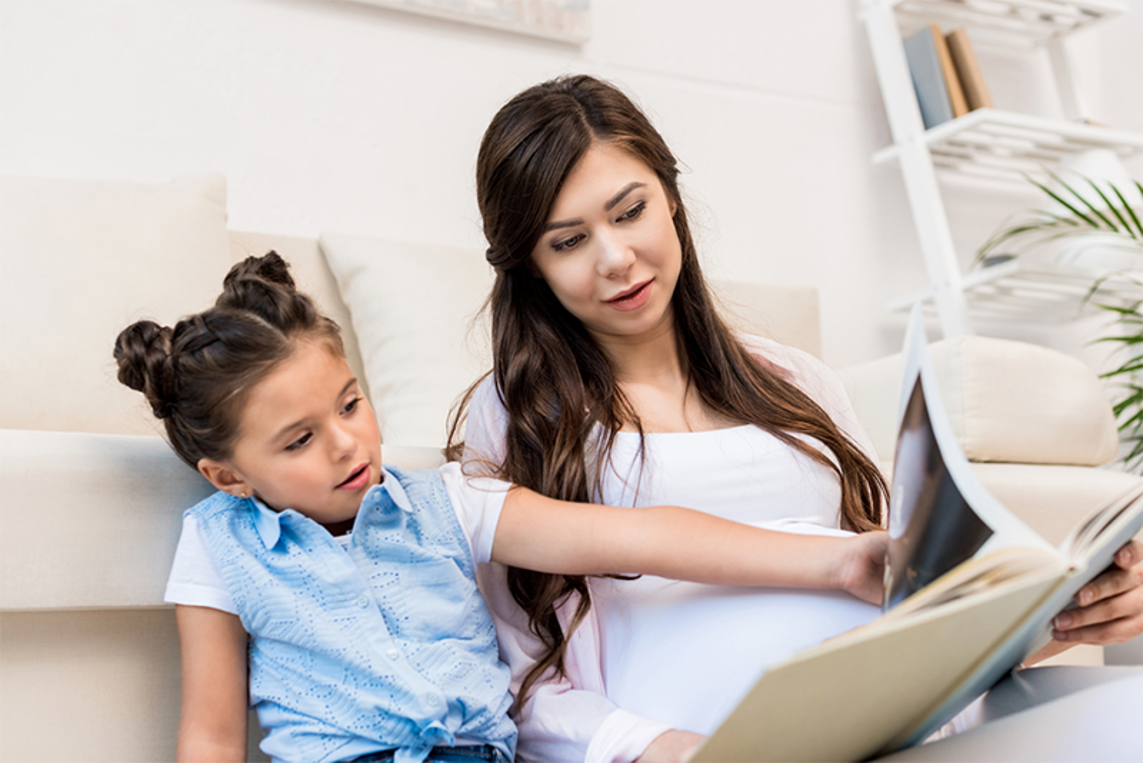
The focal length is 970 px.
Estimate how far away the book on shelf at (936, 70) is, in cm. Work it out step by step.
Edge pixels: (918, 31), (948, 120)
Real size ≈ 24.0 cm
Apparent size = √((948 − 918)² + (120 − 31)²) = 94 px
Depth = focal length × real size ÷ apparent size = 970 × 24.0 ÷ 94 = 247.7 cm
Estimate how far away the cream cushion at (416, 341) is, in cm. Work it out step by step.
Edge pixels: (405, 243), (405, 445)
Real size ≈ 33.9 cm
Apparent size = 445 − 243 = 202 px
Depth = focal length × real size ÷ apparent size = 970 × 33.9 ÷ 202 = 162.8 cm
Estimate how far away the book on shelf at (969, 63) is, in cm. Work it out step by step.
Edge pixels: (953, 30), (981, 107)
Real size ≈ 21.3 cm
Apparent size = √((981 − 953)² + (107 − 30)²) = 82 px
Depth = focal length × real size ÷ apparent size = 970 × 21.3 ÷ 82 = 252.0 cm
